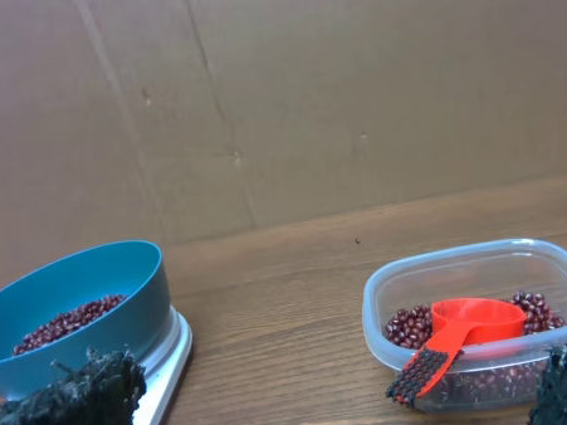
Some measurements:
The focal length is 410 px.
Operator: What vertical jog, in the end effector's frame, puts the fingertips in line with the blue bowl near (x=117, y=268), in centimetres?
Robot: 14.6 down
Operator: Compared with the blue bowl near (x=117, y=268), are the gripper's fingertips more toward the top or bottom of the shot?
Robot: bottom
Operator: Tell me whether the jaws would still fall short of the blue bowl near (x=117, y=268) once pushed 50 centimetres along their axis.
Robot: no
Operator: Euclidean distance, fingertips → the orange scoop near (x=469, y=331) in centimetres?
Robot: 18.2
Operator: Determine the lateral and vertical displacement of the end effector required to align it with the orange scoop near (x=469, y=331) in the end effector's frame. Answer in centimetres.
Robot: 7.7 to the right and 9.6 down
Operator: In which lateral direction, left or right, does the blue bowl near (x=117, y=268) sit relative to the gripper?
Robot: left
